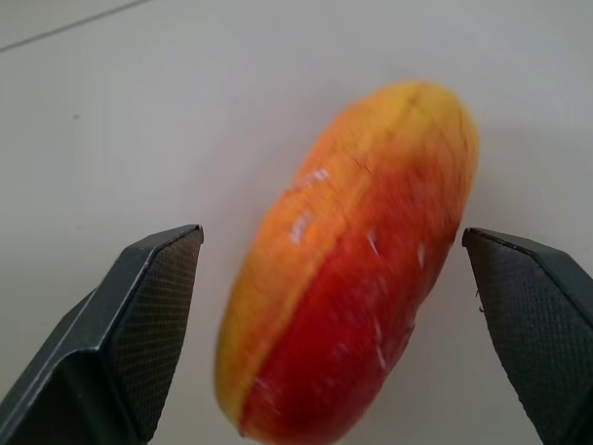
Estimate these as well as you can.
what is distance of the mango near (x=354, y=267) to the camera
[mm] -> 78
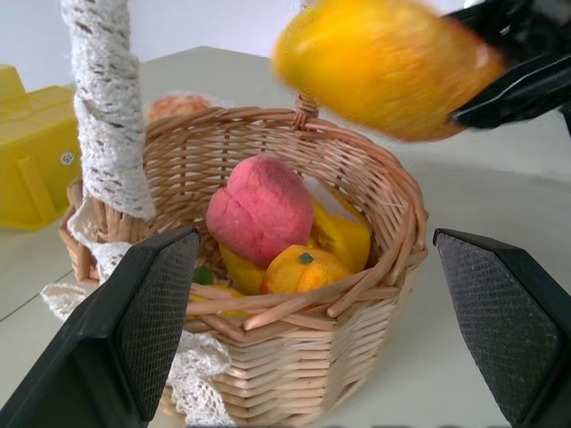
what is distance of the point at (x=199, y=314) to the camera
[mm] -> 123
